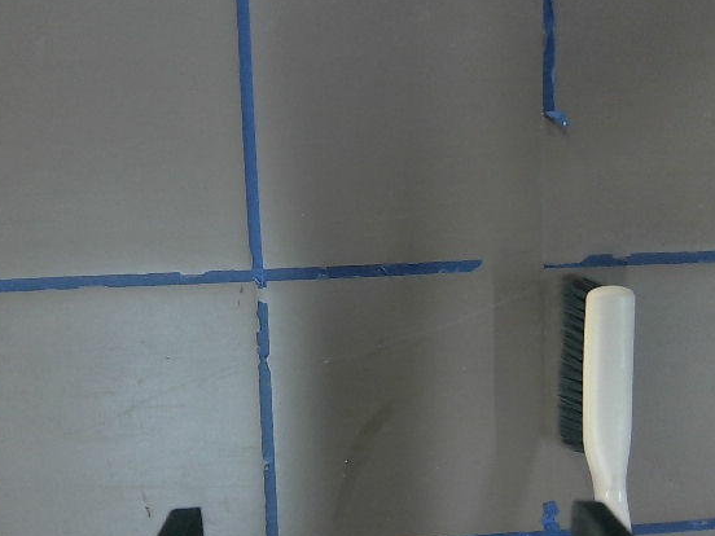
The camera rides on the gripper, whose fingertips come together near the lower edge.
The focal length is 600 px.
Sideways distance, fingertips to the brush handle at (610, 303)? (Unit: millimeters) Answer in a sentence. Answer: Measured sideways from the fingers, the position of the brush handle at (610, 303) is 195 mm right.
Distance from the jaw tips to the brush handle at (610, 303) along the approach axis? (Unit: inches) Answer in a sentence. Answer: Projected onto the approach axis, the distance from the fingertips to the brush handle at (610, 303) comes to 12.0 in.
